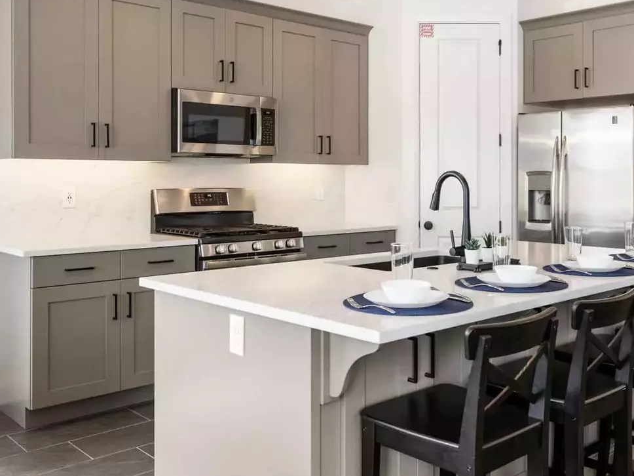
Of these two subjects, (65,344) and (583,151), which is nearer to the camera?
(65,344)

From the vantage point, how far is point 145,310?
13.3ft

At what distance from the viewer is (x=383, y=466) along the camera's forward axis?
216cm

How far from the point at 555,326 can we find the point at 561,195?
3001 mm

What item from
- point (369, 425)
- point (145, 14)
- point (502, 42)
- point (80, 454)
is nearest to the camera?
point (369, 425)

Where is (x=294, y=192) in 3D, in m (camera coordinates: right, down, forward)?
(-0.16, -0.34, 5.42)

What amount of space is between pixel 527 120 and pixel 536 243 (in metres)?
1.45

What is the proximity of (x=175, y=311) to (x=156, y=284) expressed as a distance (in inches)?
4.7

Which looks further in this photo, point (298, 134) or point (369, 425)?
point (298, 134)

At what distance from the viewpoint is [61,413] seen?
389cm

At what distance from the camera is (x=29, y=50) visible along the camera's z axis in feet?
12.8

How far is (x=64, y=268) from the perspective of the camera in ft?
12.4

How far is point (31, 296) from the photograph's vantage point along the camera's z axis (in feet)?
12.2

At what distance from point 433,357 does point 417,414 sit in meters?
0.29

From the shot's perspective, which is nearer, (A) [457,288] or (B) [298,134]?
(A) [457,288]

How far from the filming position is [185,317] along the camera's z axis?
2.46 meters

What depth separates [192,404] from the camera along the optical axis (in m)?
2.46

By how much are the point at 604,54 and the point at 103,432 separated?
12.6ft

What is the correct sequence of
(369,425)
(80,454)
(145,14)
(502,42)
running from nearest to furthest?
(369,425) → (80,454) → (145,14) → (502,42)

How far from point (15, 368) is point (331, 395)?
2.47 meters

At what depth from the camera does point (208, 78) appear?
4549 millimetres

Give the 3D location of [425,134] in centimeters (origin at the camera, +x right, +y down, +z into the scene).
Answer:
(79, -75, 514)

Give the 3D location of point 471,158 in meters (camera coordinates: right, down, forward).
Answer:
(1.11, -0.57, 5.07)
